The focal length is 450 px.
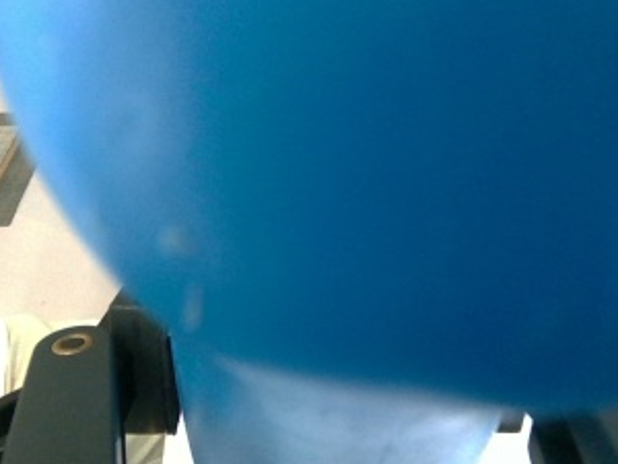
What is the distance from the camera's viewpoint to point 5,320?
0.39 m

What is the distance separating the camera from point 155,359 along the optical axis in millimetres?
79

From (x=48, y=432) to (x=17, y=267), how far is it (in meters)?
1.30

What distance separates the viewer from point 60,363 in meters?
0.07

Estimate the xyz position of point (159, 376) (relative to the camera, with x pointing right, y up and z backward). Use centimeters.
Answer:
(-2.7, -2.6, -7.9)

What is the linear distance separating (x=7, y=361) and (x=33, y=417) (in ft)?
1.27

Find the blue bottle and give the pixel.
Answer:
(365,196)

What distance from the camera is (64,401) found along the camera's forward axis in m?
0.06

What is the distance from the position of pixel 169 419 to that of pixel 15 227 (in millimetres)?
1399

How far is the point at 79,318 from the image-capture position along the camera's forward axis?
103.7cm

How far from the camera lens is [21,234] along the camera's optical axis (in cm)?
119.7

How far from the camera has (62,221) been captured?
4.054 ft

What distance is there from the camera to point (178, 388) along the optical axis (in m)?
0.08

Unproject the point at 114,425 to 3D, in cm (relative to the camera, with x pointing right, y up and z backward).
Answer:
(-2.5, -2.5, -5.4)
